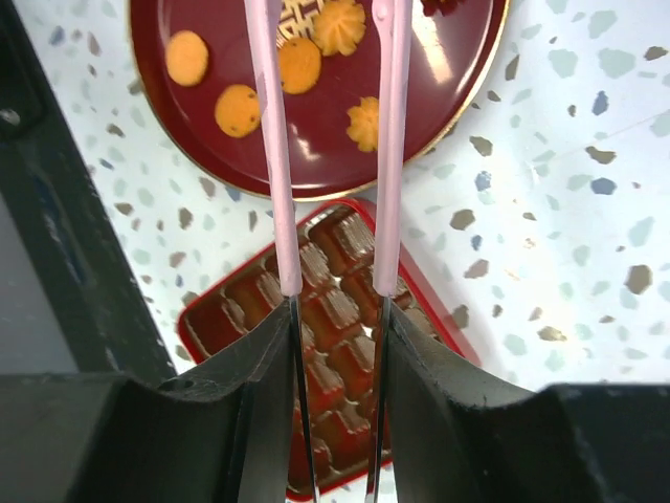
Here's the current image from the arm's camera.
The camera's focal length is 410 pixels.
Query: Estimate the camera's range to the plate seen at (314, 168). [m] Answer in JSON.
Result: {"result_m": 0.339}
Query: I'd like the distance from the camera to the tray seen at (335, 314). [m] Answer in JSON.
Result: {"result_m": 0.339}
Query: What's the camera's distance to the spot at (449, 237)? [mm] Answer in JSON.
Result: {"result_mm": 322}
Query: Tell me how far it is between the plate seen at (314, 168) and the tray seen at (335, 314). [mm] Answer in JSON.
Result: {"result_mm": 122}
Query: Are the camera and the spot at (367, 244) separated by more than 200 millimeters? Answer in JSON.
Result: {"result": true}
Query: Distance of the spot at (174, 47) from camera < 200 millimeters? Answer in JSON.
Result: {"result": false}
